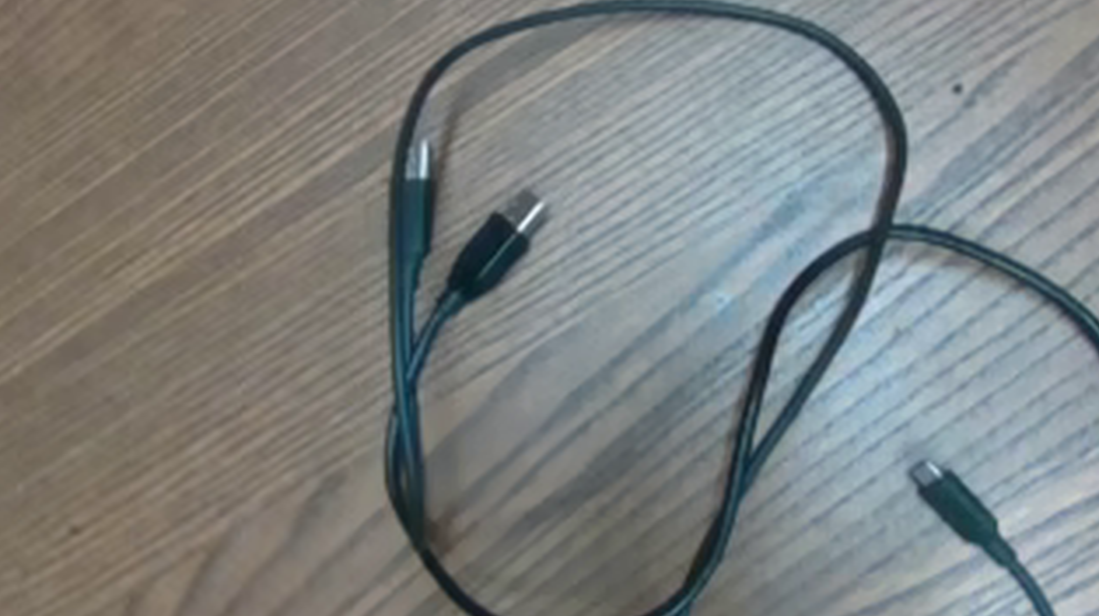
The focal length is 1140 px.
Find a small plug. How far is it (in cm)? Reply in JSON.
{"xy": [495, 246], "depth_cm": 37.6}
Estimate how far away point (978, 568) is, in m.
0.354
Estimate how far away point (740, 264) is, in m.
0.371
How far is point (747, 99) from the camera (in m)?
0.374
